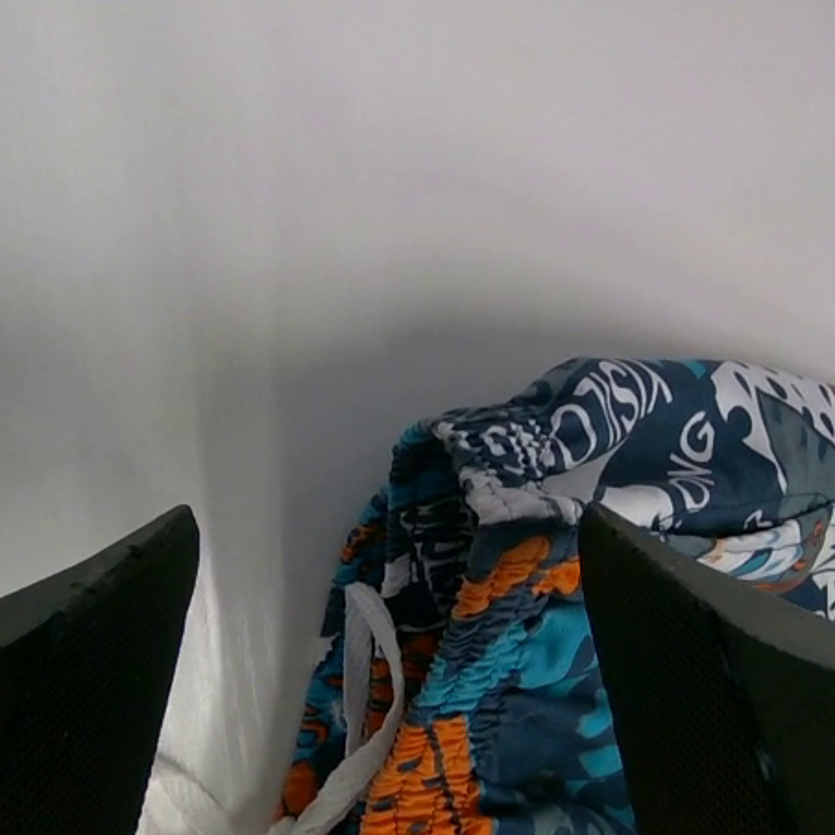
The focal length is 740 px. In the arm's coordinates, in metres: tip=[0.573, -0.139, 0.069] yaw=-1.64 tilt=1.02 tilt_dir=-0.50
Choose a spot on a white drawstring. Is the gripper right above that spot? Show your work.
White drawstring: at (180, 806)
Spot straight below the gripper: (271, 479)
Gap right in the image ≈ -0.026 m
Gap up in the image ≈ -0.082 m
Image right, in the arm's axes = (cos(yaw), sin(yaw)) = (cos(-1.64), sin(-1.64)) = (-0.069, -0.998)
Image up, in the arm's axes = (-sin(yaw), cos(yaw)) = (0.998, -0.069)
Move = gap right × image right + gap up × image up = -0.026 × (-0.069, -0.998) + (-0.082) × (0.998, -0.069) = (-0.080, 0.032) m
Goal = tip + move = (0.573, -0.139) + (-0.080, 0.032) = (0.493, -0.107) m
Distance to move = √((-0.080)² + 0.032²) = 0.086 m
Lined up (within 0.02 m)? 0.086 ≥ 0.02, so no
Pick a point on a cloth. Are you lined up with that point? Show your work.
Cloth: at (821, 496)
Spot straight below the gripper: (271, 479)
Gap right in the image ≈ 0.189 m
Gap up in the image ≈ -0.014 m
Image right, in the arm's axes = (cos(yaw), sin(yaw)) = (cos(-1.64), sin(-1.64)) = (-0.069, -0.998)
Image up, in the arm's axes = (-sin(yaw), cos(yaw)) = (0.998, -0.069)
Move = gap right × image right + gap up × image up = 0.189 × (-0.069, -0.998) + (-0.014) × (0.998, -0.069) = (-0.027, -0.188) m
Goal = tip + move = (0.573, -0.139) + (-0.027, -0.188) = (0.546, -0.327) m
Distance to move = √((-0.027)² + (-0.188)²) = 0.190 m
Lined up (within 0.02 m)? 0.190 ≥ 0.02, so no
